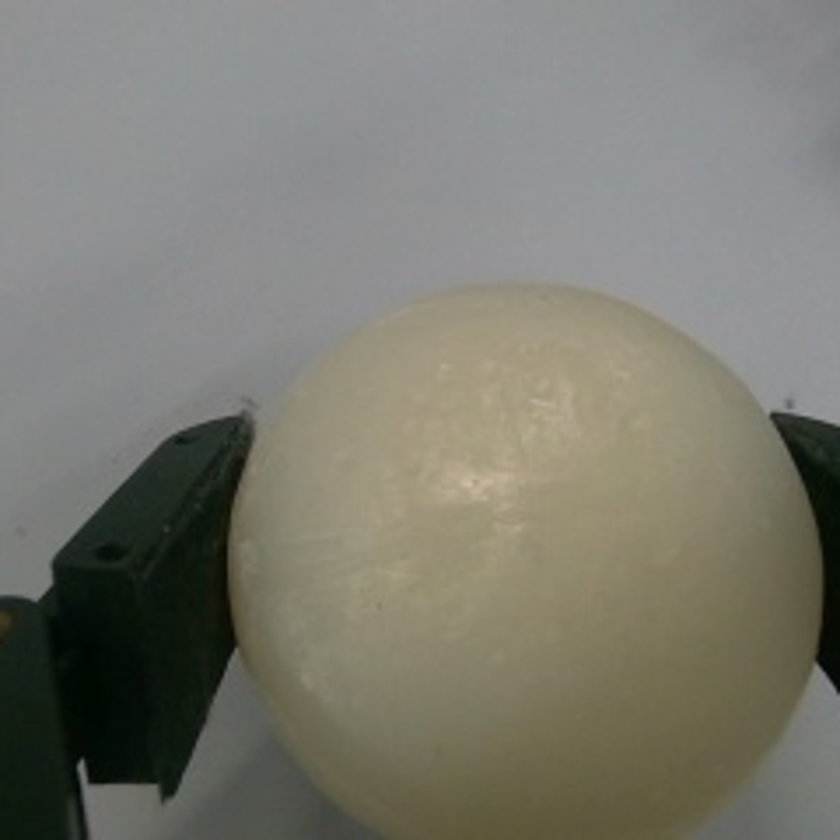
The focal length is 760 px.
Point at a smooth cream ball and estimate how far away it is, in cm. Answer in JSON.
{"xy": [526, 575], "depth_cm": 7.0}
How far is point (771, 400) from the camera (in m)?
0.143
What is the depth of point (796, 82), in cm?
18.0
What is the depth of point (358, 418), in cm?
7.9
